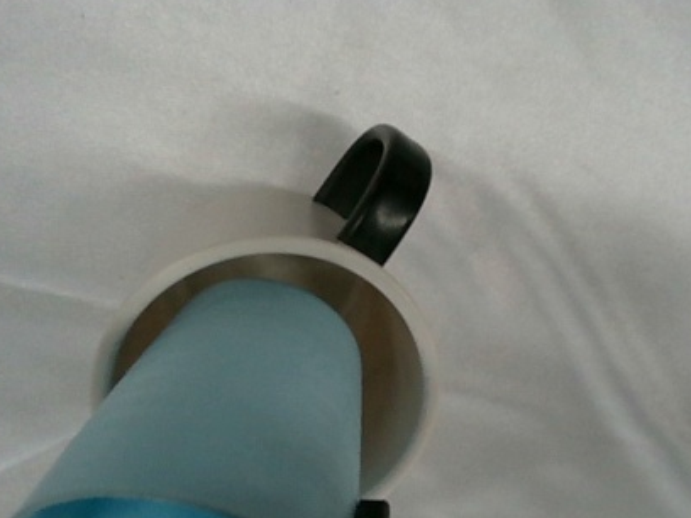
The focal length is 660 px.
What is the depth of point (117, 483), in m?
0.116
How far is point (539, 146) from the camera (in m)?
0.259
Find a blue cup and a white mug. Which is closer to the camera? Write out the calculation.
Blue cup: pixel (226, 437), depth ≈ 12.9 cm
White mug: pixel (409, 388), depth ≈ 20.0 cm
Compare the depths: 12.9 < 20.0
Closer: blue cup
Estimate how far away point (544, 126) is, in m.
0.257
